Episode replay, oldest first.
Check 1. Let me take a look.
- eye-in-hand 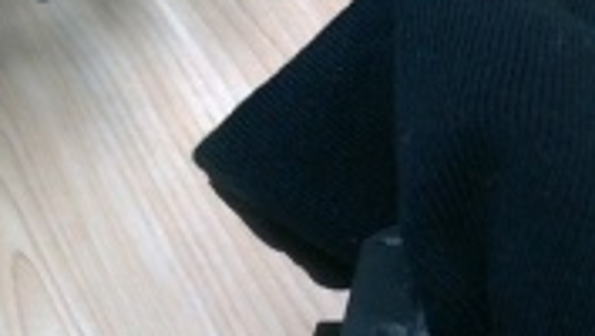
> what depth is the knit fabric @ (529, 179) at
75 millimeters
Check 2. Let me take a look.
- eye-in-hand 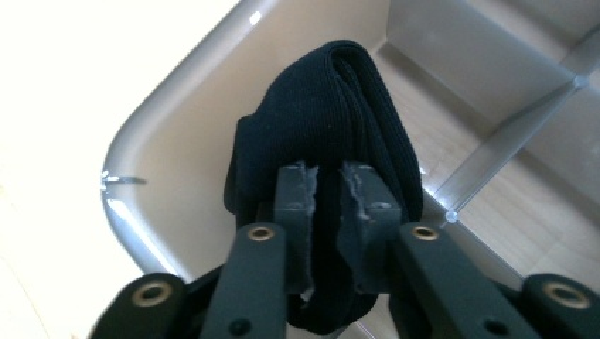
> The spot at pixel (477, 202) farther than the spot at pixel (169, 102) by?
58 millimeters
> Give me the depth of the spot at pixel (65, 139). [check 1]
327 millimeters
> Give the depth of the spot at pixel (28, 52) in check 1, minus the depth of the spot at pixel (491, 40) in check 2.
257 millimeters
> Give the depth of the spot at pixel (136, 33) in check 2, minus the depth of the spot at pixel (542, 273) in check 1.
112 millimeters
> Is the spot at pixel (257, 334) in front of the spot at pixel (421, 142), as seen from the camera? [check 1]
no
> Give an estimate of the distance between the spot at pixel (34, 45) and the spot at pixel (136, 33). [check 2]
70 millimeters
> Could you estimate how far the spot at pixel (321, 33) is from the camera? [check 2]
110 millimeters
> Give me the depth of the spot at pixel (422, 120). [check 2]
149 millimeters
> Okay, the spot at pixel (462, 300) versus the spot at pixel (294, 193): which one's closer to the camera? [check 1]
the spot at pixel (462, 300)
